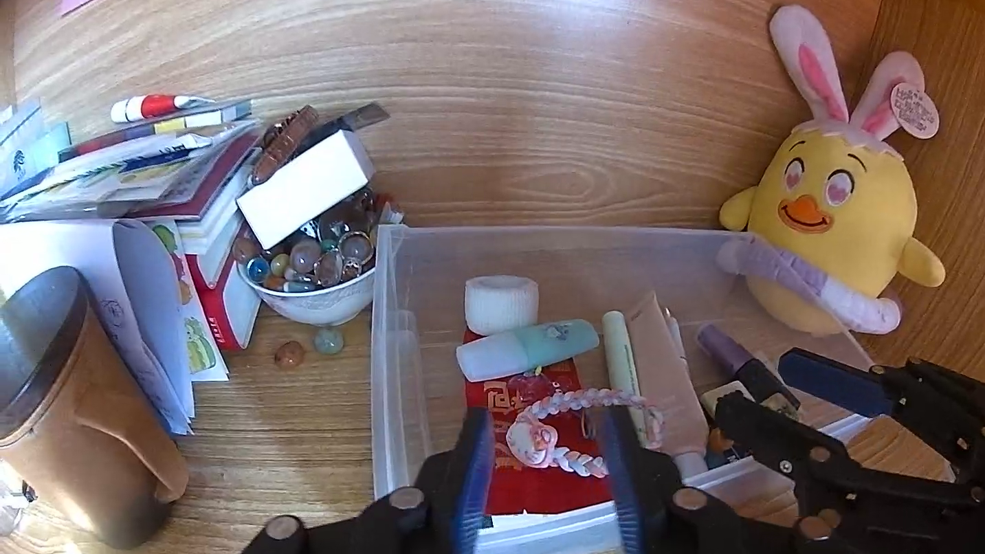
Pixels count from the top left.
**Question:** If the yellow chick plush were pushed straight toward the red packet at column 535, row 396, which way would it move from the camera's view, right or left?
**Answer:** left

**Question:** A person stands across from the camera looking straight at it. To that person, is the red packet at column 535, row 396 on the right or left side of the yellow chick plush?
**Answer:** right

